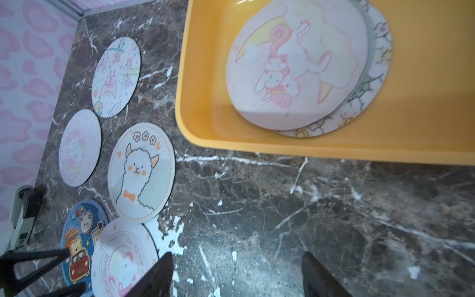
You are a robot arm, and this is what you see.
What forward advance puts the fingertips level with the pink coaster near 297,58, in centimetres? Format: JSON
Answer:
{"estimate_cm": 17.6}
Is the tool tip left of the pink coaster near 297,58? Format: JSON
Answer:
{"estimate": true}
